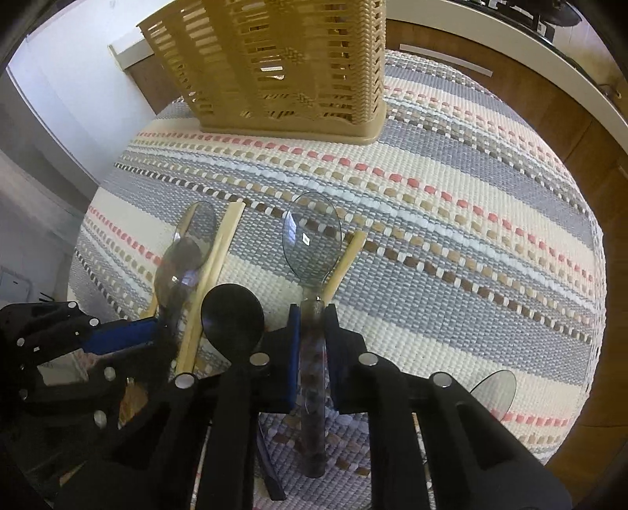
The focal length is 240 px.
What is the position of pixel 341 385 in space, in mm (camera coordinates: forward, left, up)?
(73, -10, -44)

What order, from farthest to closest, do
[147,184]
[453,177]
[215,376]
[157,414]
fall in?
[147,184], [453,177], [215,376], [157,414]

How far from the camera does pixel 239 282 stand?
0.15 metres

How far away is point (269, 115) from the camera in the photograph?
0.562ft

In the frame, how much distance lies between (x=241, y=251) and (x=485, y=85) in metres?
0.41

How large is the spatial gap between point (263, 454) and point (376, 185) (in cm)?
18.8

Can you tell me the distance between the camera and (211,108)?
17.9 centimetres

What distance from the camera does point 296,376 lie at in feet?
0.25

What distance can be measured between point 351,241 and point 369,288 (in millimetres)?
30

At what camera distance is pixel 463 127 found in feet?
0.56

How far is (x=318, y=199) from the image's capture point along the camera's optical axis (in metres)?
0.16

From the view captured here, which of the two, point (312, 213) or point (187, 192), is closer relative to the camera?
point (312, 213)

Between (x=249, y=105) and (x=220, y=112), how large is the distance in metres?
0.04

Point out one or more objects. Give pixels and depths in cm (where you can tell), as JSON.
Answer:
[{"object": "black spoon", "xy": [232, 314], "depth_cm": 12.4}, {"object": "white counter", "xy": [510, 51]}]

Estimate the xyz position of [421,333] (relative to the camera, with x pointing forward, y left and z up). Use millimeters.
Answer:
(121, -61, -43)

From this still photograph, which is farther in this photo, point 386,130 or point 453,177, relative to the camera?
point 386,130

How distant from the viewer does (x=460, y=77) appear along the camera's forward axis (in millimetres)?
201

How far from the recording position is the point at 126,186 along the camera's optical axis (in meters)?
0.21
